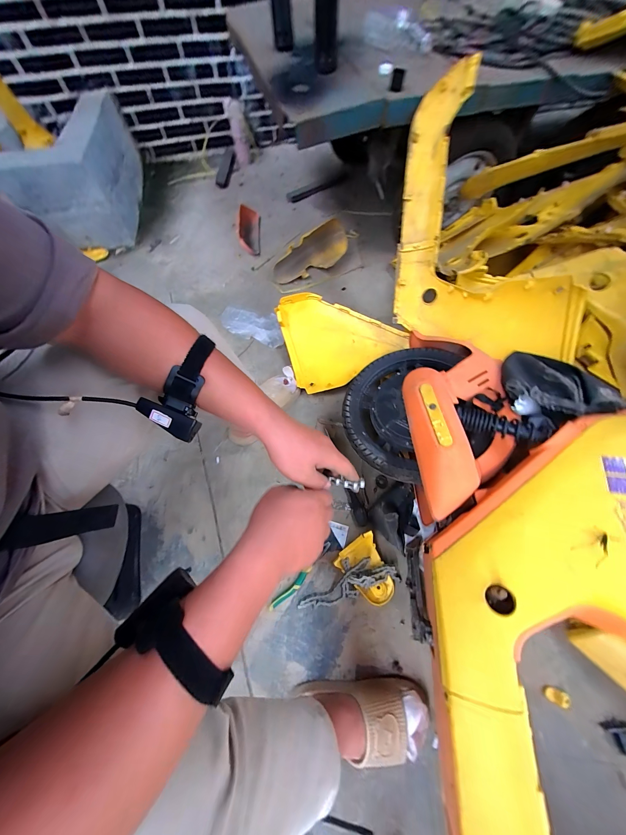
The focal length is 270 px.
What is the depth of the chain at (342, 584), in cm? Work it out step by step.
Opposite edges: (297, 604), (395, 568)
Real span ≈ 25.6 cm
Span in the image = √((395 - 297)² + (604 - 568)²) = 104 px
Depth = focal length · real span / span in the image = 270 · 25.6 / 104 = 66.5 cm
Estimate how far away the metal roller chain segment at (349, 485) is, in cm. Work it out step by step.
Opposite edges: (329, 481), (365, 484)
Real span ≈ 5.0 cm
Span in the image = √((365 - 329)² + (484 - 481)²) = 36 px
Depth = focal length · real span / span in the image = 270 · 5.0 / 36 = 37.5 cm
